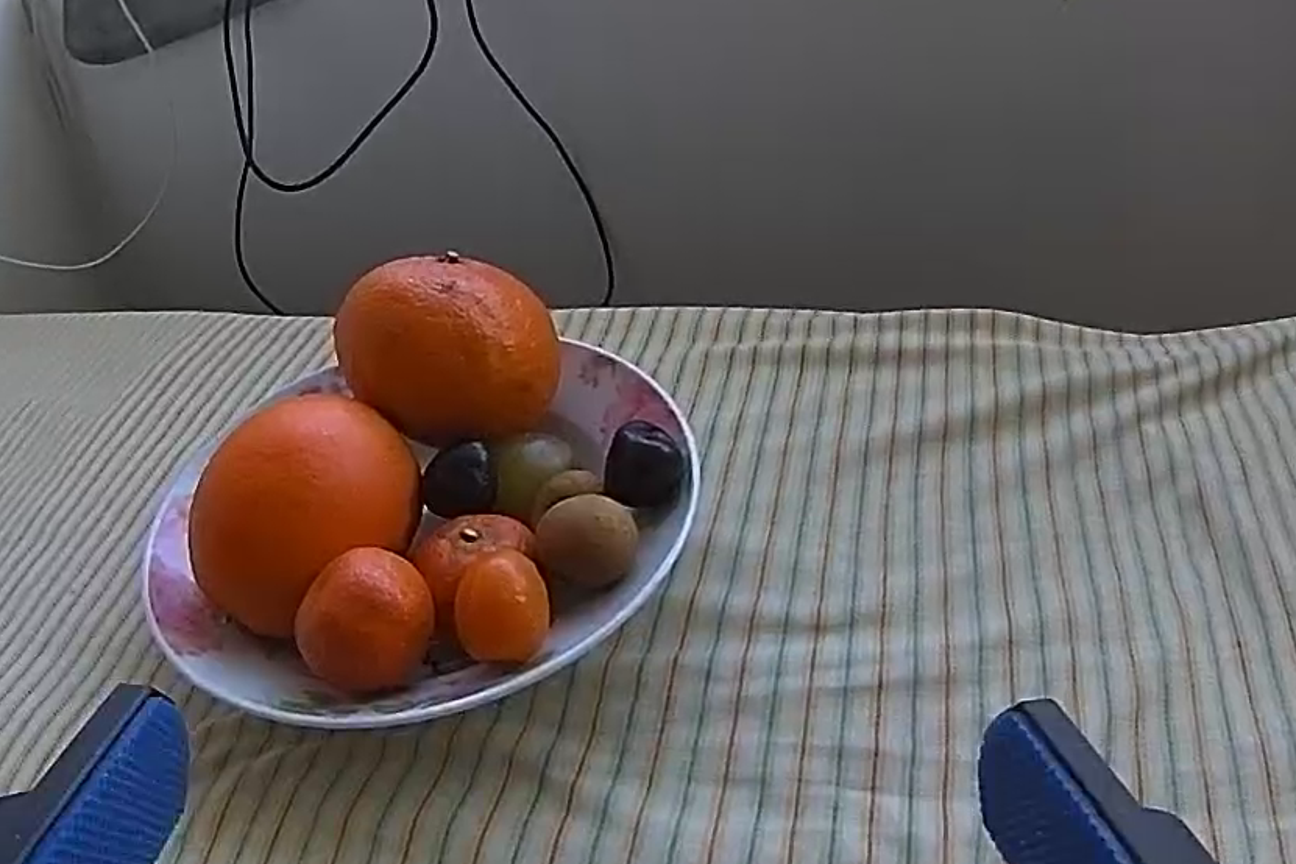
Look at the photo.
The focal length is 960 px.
If you pan a magnifier downward starting at the photo's top edge, which of the tiny orange fruit @ [367, 609] or the dark round fruit @ [644, 460] does it pass over first? the dark round fruit
Pulling a string tight with the tiny orange fruit @ [367, 609] as the anchor and the dark round fruit @ [644, 460] as the far end, which way does it stretch in the image, right or left? right
To approach the tiny orange fruit @ [367, 609] from the side facing the dark round fruit @ [644, 460], do I come in from the right or left, in the camera view? right
